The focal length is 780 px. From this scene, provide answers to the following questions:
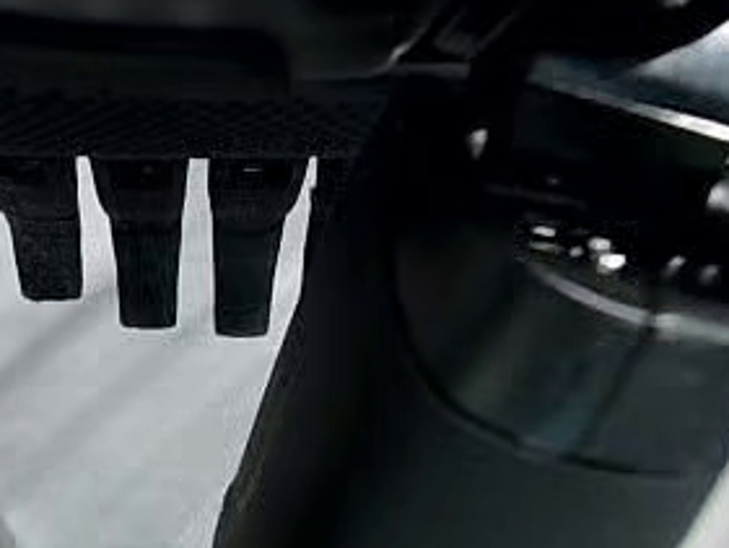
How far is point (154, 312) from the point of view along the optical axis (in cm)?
18.1

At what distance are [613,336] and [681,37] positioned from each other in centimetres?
2.3

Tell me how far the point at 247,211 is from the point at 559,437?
0.277 feet

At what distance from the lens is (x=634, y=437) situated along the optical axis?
55 mm

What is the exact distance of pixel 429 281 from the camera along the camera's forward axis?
0.188 feet

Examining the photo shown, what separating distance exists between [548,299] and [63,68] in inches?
1.67

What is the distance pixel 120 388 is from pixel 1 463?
0.342 ft

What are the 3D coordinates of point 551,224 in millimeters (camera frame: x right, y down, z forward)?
(13, -3, 59)

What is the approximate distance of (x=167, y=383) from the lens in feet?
1.981

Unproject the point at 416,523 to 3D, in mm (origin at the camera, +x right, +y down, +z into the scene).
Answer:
(4, 19, 62)

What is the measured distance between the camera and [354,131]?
0.079 m

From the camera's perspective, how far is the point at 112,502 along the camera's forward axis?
55.5 centimetres

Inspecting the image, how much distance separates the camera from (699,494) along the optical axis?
6.4 centimetres

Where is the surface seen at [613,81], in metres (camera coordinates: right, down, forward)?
(0.017, -0.014, 0.061)

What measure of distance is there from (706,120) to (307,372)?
3.4 cm

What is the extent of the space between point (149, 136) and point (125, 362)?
0.543m

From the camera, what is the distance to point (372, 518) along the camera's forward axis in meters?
0.063

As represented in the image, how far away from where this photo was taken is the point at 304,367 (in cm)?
6.6
